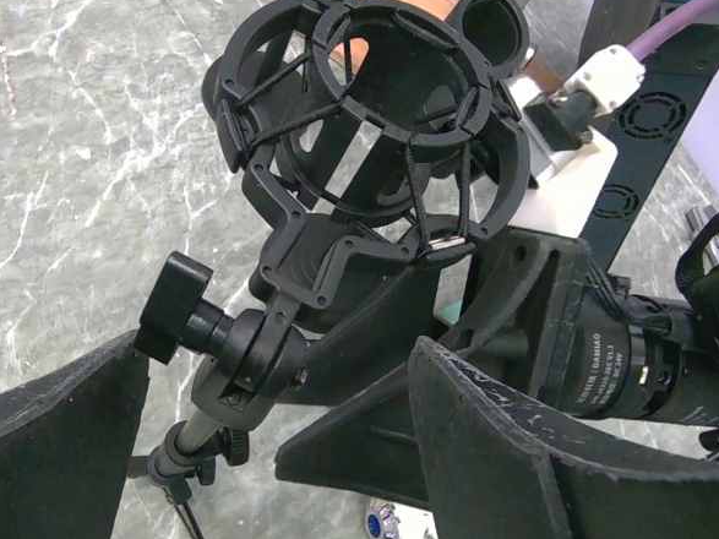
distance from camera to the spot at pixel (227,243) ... 43.7 cm
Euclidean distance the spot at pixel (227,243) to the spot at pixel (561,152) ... 29.4 cm
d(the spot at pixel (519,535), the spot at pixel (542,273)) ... 11.2 cm
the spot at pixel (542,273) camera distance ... 17.7 cm
